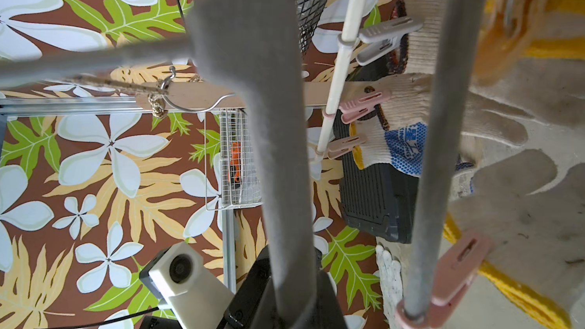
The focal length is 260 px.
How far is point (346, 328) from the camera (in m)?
0.068
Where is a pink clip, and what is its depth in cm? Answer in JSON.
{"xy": [356, 107], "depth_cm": 29.3}
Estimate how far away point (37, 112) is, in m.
0.684
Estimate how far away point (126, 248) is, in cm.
65.6
